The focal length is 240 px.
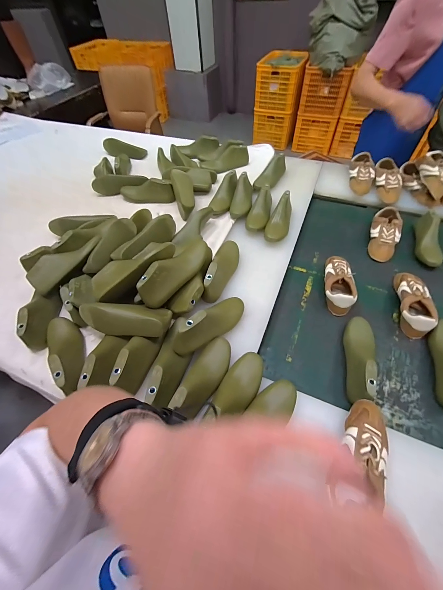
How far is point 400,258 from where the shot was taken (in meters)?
0.84

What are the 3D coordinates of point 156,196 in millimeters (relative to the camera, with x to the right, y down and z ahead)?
(-276, -420, 1022)

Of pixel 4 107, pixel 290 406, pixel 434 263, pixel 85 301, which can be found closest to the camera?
pixel 290 406

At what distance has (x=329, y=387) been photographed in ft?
1.95

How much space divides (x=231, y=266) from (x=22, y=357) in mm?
630

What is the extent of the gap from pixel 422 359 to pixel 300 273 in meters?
0.40

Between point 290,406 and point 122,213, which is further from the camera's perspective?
point 122,213

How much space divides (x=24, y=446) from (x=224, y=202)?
922 mm

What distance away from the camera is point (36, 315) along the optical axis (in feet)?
2.07

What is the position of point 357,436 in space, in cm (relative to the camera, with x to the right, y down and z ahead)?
(25.7, 26.8, 45.3)

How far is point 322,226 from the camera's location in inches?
37.29

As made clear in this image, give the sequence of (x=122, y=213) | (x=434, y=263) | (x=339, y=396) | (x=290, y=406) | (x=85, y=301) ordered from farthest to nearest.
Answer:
1. (x=122, y=213)
2. (x=434, y=263)
3. (x=85, y=301)
4. (x=339, y=396)
5. (x=290, y=406)

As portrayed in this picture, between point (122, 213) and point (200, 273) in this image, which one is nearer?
point (200, 273)

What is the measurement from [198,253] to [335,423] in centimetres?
52.7

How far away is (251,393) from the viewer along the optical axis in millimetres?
530

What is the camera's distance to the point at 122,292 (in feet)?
2.00

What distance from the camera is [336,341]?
66.5cm

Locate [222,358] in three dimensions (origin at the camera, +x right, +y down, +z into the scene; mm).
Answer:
(1, 152, 570)

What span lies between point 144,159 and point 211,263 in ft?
2.96

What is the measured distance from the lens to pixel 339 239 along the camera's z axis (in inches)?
35.74

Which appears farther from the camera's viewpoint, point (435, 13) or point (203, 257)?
point (435, 13)

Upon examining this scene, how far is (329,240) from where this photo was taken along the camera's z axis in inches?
35.65

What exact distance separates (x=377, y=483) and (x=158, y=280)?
0.58m
